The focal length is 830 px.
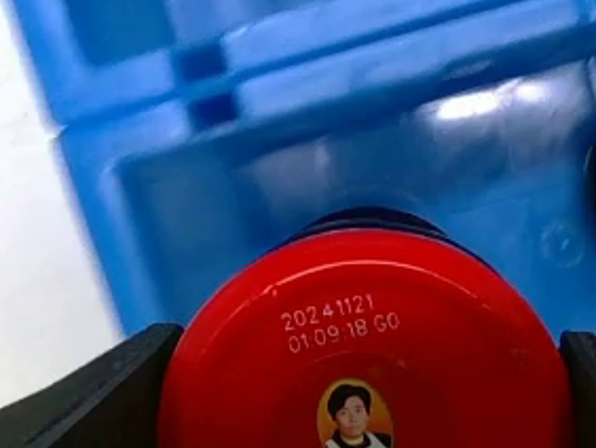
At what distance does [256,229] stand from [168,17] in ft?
0.26

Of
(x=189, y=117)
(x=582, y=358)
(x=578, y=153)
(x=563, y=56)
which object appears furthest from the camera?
(x=578, y=153)

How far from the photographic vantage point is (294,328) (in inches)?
4.98

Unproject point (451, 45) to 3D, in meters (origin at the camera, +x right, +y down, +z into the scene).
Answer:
(0.034, -0.040, 0.183)

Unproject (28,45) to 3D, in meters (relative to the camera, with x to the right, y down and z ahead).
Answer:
(-0.059, -0.039, 0.192)

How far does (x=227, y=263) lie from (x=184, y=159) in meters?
0.05

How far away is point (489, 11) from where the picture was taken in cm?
18.2

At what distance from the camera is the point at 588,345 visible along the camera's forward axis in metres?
0.13

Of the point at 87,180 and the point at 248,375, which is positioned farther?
the point at 87,180

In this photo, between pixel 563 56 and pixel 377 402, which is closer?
pixel 377 402

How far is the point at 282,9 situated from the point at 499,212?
10.4 centimetres

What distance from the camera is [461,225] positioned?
0.965 feet

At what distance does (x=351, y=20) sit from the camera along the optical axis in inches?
7.27

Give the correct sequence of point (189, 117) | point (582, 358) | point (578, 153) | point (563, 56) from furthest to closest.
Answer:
1. point (578, 153)
2. point (563, 56)
3. point (189, 117)
4. point (582, 358)

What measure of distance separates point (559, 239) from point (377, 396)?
0.613 ft

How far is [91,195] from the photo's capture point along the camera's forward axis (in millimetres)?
193

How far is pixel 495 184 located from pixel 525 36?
0.377 feet

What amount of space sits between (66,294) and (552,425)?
0.22 meters

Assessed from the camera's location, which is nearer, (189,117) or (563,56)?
(189,117)

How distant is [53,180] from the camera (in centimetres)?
30.8

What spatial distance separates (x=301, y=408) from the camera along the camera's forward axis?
0.417 feet

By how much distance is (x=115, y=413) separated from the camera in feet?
0.38

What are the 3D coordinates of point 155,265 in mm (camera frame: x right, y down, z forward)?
(-32, 10, 197)
